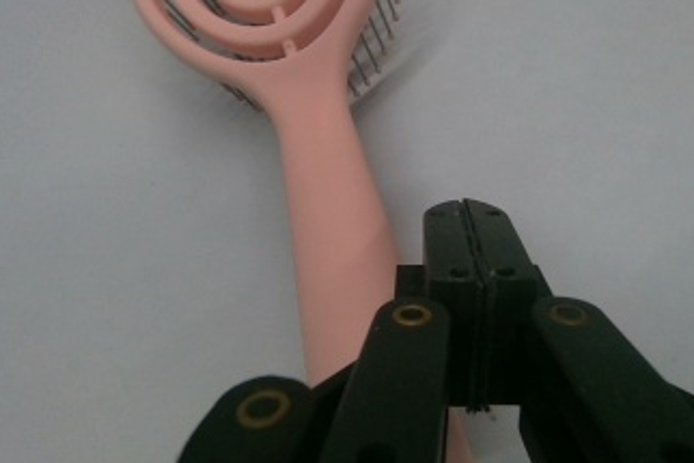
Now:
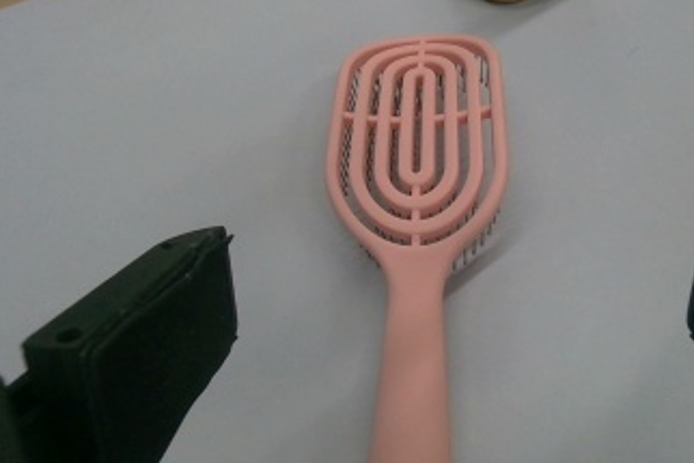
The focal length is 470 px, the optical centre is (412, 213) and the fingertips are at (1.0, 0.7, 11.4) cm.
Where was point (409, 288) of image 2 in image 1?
[300, 113]
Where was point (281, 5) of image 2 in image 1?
out of view
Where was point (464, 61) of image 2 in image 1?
out of view
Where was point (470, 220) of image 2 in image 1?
out of view
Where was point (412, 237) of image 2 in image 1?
[284, 45]
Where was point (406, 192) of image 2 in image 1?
out of view
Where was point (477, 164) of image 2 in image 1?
out of view
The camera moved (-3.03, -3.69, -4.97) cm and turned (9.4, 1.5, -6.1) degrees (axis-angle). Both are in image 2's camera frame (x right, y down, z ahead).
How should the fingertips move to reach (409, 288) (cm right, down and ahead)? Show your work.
Same point in image 1: (300, 113)
Lens distortion: small
Without the rotation = (300, 113) rotated by (-9.4, -1.5, 6.1) degrees = (297, 179)
Parallax in x = 297 - 409 = -112 px
Pixels from centre = 297 - 412 = -115 px
Depth = (focal length * move right - pixels from centre * move ahead) / parallax = (470 * (-3.03) - (-115) * (-4.97)) / (-112) = (-1424.1 - 571.55) / (-112) = -1995.65 / (-112) = 17.8 cm
Right of the camera = (x - centre x) * depth / focal length = (409 - 412) * 17.8 / 470 = -0.1 cm
Down from the camera = (y - centre y) * depth / focal length = (288 - 213) * 17.8 / 470 = 2.8 cm
Offset = (right, down, depth) - fingertips = (-0.1, 2.8, 17.8) - (1.0, 0.7, 11.4) = (-1.1, 2.1, 6.4) cm
Would closing now pinch that exact spot? no
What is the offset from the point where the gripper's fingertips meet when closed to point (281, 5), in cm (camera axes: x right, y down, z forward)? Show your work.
Same point in image 1: out of view, so can't triangulate
Estimated depth ~ 27.9 cm
Right of the camera ~ -7.8 cm
Down from the camera ~ -12.5 cm
Offset = (right, down, depth) - fingertips = (-7.8, -12.5, 27.9) - (1.0, 0.7, 11.4) = (-8.8, -13.2, 16.5) cm
Would closing now pinch that exact spot? no
